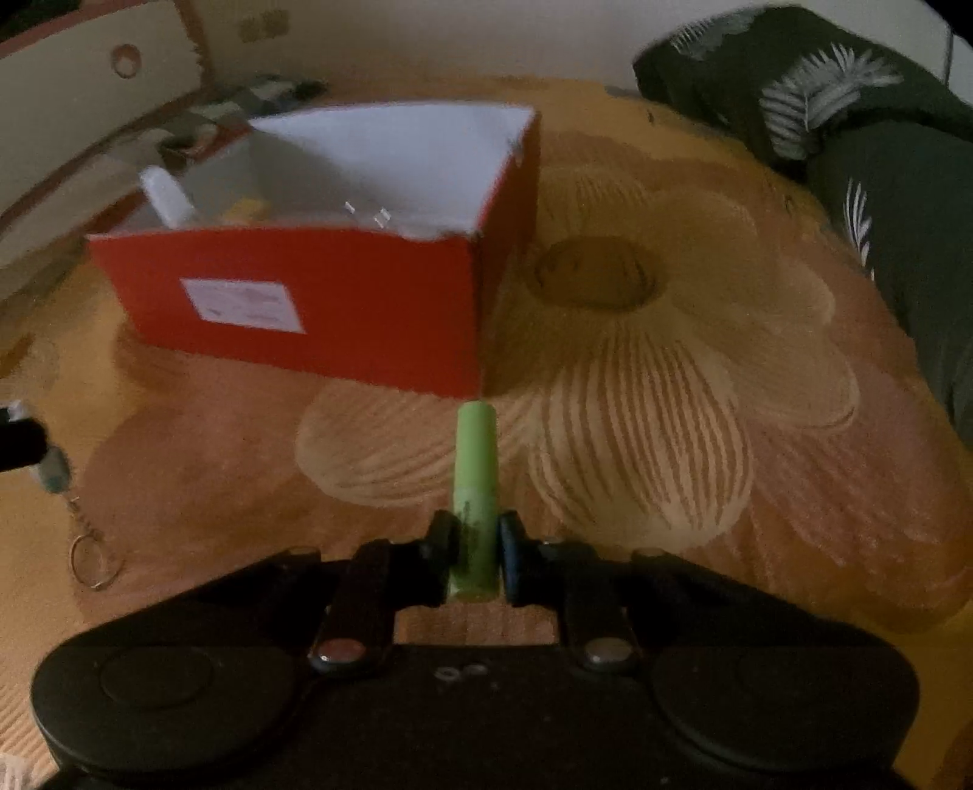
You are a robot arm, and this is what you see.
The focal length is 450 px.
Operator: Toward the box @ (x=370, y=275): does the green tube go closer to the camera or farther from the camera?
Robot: farther
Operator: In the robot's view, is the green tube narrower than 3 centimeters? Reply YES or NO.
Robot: YES
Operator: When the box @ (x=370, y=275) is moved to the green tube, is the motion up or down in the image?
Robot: down
